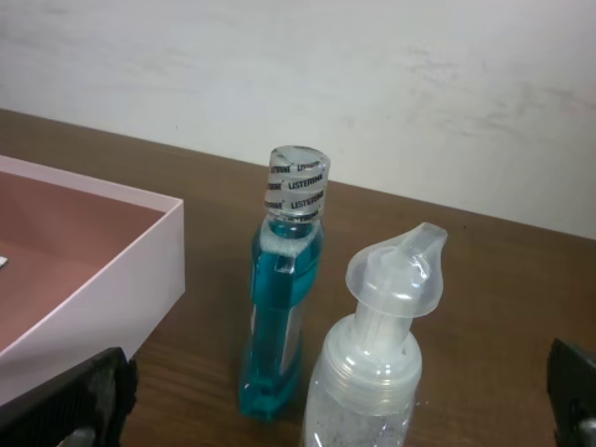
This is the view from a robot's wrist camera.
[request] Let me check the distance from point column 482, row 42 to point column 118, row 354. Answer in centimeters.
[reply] 54.3 cm
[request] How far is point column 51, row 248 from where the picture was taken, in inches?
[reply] 15.1 in
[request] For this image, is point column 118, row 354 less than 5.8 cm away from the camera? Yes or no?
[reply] no
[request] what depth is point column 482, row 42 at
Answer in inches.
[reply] 19.2 in
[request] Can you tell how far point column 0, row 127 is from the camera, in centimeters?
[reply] 63.7 cm
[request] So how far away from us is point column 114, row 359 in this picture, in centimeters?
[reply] 9.1 cm
